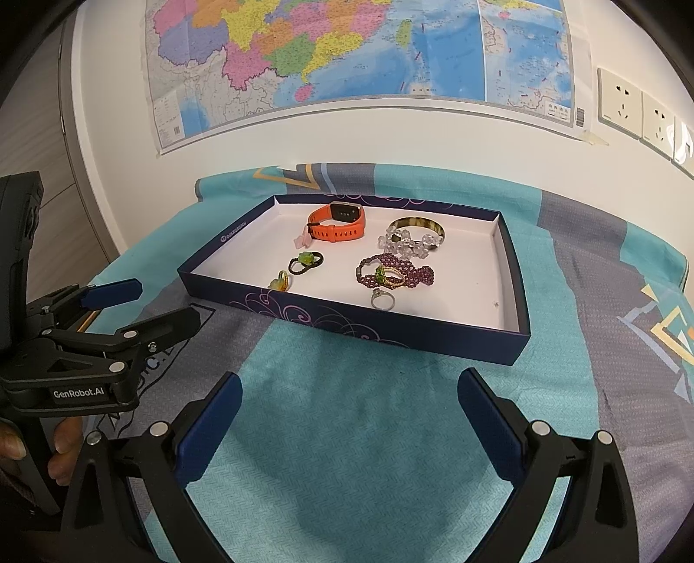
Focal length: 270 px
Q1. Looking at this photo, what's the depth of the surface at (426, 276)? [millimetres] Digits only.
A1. 215

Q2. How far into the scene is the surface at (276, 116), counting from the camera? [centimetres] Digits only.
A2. 37.4

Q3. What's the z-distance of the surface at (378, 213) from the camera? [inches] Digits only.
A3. 12.1

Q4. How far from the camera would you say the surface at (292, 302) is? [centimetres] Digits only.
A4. 18.1

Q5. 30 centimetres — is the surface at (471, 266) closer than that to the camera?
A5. Yes.

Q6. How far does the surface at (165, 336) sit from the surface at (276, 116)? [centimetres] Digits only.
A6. 43.3

